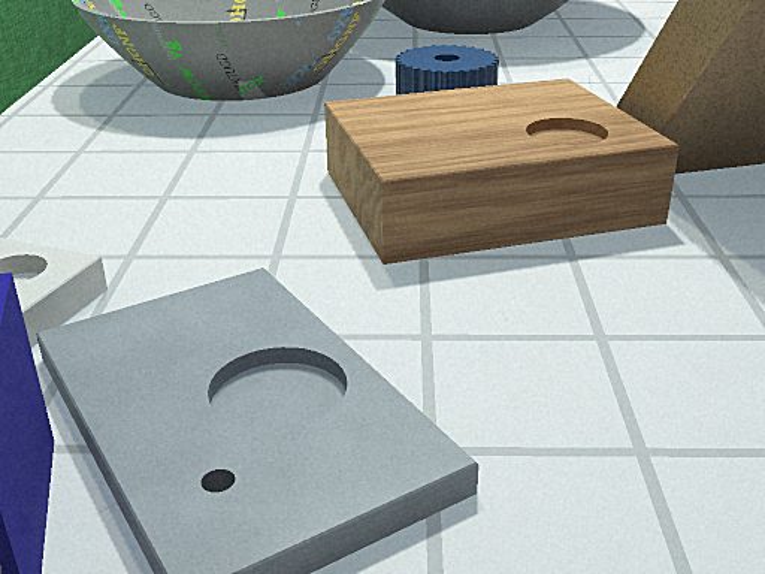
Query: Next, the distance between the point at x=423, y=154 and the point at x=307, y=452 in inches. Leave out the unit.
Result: 5.2
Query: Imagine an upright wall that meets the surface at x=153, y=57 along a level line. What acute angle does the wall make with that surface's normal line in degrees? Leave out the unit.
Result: 52
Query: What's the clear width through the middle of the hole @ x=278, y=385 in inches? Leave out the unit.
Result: 1.4
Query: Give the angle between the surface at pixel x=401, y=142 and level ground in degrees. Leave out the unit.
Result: 0
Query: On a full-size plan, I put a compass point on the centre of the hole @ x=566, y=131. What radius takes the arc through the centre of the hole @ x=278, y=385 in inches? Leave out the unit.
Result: 6.1
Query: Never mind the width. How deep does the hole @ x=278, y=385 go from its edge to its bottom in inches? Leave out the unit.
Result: 0.2
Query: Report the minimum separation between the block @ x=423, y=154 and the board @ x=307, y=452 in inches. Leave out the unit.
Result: 1.6
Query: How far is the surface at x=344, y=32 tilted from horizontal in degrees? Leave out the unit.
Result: 55
